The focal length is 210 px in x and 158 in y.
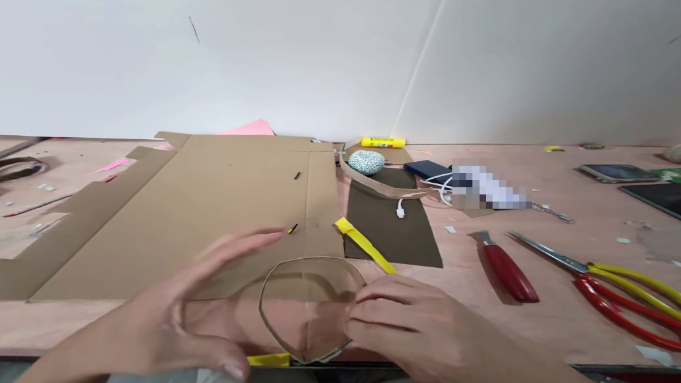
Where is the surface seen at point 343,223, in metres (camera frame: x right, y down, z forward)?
(0.003, 0.067, 0.323)

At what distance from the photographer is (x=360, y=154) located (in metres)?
0.451

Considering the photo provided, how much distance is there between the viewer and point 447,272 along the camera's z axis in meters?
0.301

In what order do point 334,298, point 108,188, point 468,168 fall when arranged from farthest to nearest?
point 468,168
point 108,188
point 334,298

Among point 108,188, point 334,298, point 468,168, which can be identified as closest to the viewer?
point 334,298

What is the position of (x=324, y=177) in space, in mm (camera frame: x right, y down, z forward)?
(-34, -38, 426)

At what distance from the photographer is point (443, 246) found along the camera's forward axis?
13.33 inches

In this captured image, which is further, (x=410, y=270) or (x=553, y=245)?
(x=553, y=245)

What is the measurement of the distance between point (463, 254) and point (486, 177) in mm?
250

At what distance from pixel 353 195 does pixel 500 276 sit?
26.3 cm

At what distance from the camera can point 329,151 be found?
20.00 inches

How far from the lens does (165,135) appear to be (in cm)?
50.3

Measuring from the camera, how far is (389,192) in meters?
0.401

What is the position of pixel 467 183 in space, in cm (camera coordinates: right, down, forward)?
(28.5, -2.5, 50.0)

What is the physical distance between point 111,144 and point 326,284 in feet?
2.440

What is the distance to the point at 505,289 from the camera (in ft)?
0.937

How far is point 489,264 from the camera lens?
12.47 inches

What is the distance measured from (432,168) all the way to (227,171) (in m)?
0.450

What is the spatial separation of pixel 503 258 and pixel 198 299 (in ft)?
1.358

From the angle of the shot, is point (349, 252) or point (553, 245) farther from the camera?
point (553, 245)

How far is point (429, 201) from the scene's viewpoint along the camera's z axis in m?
0.424

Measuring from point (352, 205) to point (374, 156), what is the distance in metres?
0.155

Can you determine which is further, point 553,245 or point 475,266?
point 553,245
